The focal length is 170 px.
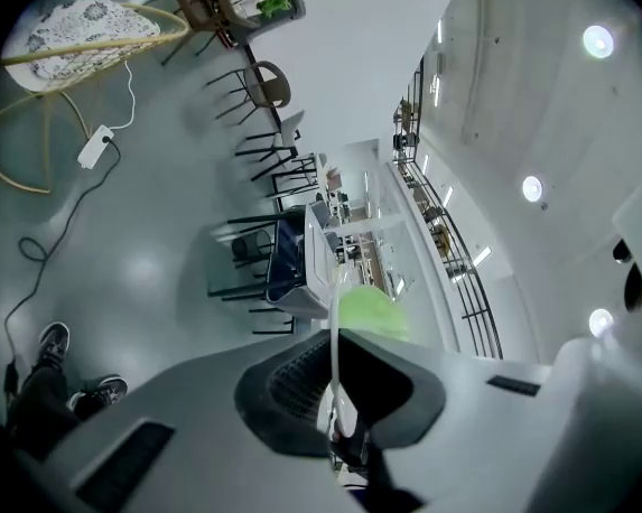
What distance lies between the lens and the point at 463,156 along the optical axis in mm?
3543

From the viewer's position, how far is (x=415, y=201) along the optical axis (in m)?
3.98

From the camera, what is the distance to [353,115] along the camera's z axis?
2526 millimetres

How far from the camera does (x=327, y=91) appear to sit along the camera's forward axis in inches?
80.57

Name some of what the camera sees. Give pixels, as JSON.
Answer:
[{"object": "cabbage", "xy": [374, 313]}]

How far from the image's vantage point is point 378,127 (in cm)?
280.8

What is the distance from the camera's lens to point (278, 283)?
3.275 ft

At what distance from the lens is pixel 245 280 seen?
4.881ft

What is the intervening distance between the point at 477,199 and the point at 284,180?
4.98 meters

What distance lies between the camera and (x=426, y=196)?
13.995 feet

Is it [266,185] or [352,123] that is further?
[352,123]

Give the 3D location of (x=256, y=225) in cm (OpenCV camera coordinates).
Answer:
(-68.8, -32.0, 171.9)

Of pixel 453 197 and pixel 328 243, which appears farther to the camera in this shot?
pixel 453 197

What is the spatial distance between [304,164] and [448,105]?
16.586 feet

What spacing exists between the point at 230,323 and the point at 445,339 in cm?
349.8

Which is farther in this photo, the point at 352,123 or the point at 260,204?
the point at 352,123

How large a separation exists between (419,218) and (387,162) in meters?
2.50

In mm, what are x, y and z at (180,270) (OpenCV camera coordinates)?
(-868, 96, 899)
